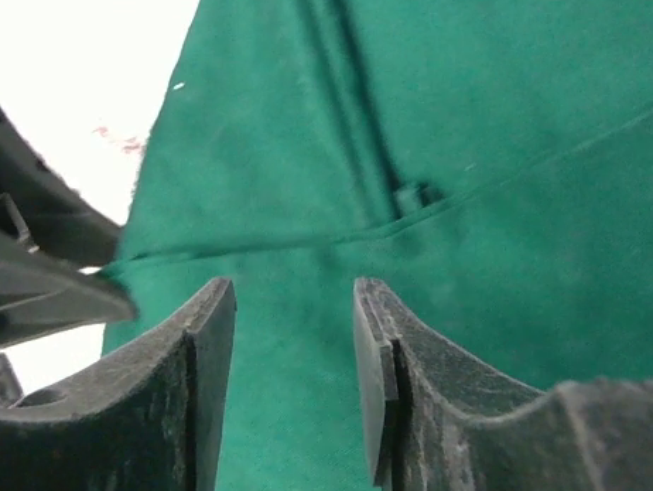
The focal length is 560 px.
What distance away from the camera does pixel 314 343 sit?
7.97 inches

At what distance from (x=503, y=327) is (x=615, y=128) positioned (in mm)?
72

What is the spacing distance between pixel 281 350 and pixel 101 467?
15.2 centimetres

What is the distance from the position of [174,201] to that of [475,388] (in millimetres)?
201

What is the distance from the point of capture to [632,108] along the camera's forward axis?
0.15 m

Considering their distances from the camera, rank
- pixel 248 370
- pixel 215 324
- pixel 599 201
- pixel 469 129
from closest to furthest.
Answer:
pixel 215 324 < pixel 599 201 < pixel 469 129 < pixel 248 370

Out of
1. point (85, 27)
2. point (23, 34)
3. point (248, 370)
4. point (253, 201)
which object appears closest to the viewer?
point (248, 370)

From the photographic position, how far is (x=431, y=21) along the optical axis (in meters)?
0.19

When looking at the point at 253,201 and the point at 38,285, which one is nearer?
the point at 253,201

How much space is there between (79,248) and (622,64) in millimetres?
277

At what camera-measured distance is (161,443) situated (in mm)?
76

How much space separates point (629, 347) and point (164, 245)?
18.5 cm

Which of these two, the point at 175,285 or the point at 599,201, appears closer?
the point at 599,201

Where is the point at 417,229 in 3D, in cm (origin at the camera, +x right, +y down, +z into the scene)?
(3.4, -0.6, 20.8)

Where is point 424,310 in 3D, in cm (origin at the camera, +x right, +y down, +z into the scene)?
(3.6, 2.4, 20.5)

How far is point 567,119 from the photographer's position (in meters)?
0.17

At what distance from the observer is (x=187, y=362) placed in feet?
0.30

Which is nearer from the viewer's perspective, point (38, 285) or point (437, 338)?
point (437, 338)

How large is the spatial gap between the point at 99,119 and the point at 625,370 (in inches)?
14.49

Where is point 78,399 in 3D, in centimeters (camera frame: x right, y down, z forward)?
(-3.2, 2.0, 7.1)

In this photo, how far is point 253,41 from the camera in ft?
0.77

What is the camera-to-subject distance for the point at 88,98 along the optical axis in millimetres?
407

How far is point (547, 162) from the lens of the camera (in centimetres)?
17.1
